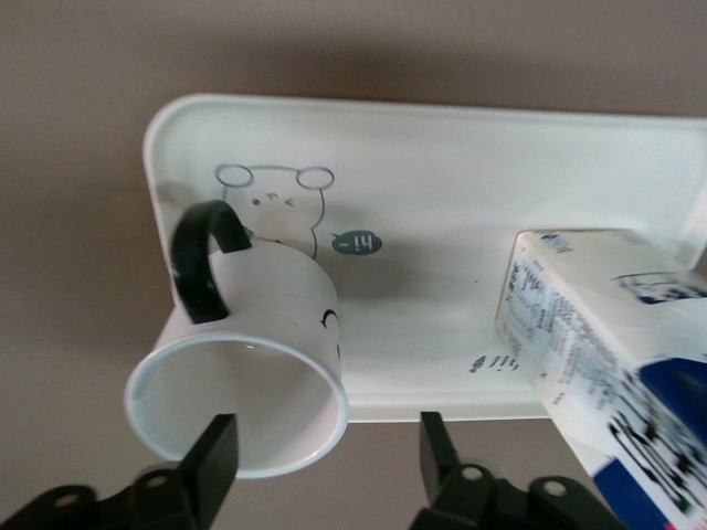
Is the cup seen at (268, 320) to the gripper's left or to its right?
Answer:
Left.
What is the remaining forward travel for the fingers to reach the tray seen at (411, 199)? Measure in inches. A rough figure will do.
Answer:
3 in.
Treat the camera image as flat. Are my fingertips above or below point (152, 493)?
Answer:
Above.
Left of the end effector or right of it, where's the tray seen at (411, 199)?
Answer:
Right.
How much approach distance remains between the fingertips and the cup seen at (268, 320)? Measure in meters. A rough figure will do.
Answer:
0.02 m.
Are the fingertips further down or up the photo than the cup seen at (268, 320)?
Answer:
Down.
